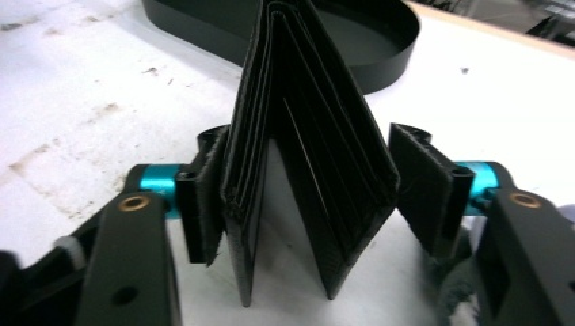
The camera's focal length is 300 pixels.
Q: I want the one farther from the camera, the spot at pixel (441,150) or the spot at pixel (509,254). Return JSON.
A: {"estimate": "spot at pixel (441,150)"}
Q: For my depth test, please say which of the spot at pixel (469,193) and the spot at pixel (368,97) is the farther object. Return JSON.
A: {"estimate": "spot at pixel (368,97)"}
Q: How much more depth does the spot at pixel (384,67) have than the spot at pixel (183,167) (millimeters)? Return JSON.
A: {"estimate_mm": 139}
Q: Find the distance between the spot at pixel (107,23) and the camera. Measure in millimeters. Return JSON.
A: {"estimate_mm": 298}
Q: What's the 3D distance the spot at pixel (441,150) to the spot at pixel (469,193) (millimeters)? Return JSON.
A: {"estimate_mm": 139}
